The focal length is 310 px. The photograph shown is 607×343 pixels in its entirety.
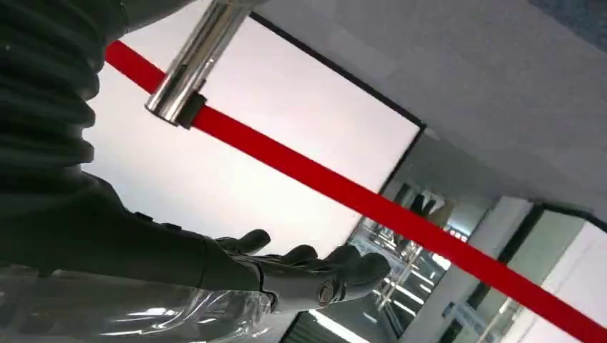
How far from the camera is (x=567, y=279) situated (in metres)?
2.035

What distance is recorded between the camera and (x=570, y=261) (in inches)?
79.77
